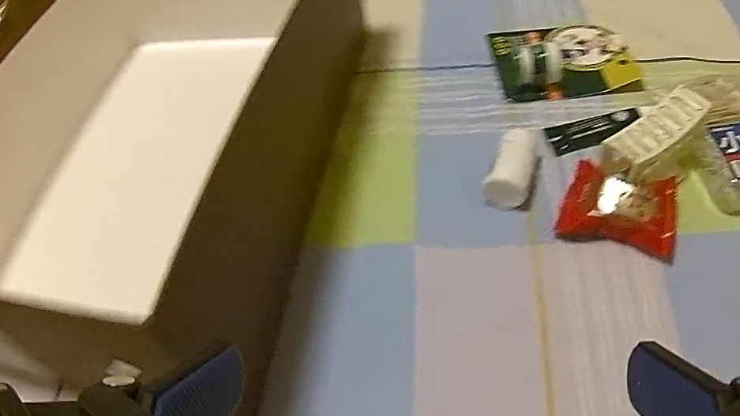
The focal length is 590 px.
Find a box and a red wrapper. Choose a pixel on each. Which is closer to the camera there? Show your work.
Box: pixel (117, 186), depth ≈ 39.8 cm
Red wrapper: pixel (600, 207), depth ≈ 33.9 cm
Compare the depths: 33.9 < 39.8
Closer: red wrapper
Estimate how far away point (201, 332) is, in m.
0.23
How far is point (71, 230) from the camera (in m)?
0.37
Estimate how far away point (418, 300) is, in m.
0.33
